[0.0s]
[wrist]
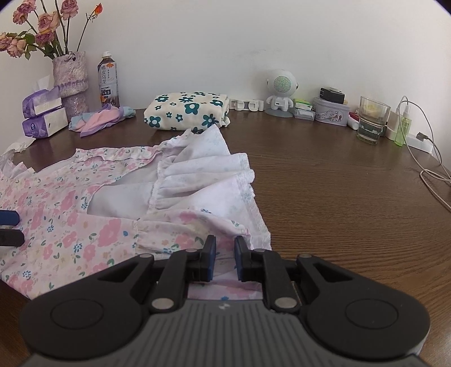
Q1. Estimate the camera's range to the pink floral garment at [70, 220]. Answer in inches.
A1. 6.7 inches

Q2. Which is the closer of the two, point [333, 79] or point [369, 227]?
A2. point [369, 227]

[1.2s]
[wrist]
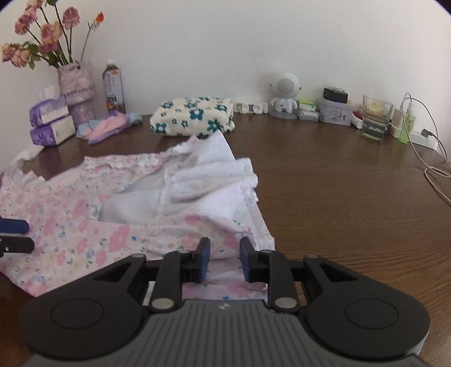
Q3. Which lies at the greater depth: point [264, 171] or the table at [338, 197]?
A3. point [264, 171]

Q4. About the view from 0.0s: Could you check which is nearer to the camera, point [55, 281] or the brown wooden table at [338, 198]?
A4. point [55, 281]

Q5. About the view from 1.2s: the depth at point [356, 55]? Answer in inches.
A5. 18.0 inches

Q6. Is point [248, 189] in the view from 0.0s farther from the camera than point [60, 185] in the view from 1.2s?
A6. no

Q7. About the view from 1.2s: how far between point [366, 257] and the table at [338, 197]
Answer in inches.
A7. 3.8 inches

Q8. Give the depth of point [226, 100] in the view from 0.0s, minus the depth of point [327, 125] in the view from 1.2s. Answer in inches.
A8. -3.2 inches

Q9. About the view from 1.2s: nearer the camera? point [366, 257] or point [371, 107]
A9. point [366, 257]

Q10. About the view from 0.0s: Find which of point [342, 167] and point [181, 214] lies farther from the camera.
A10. point [342, 167]

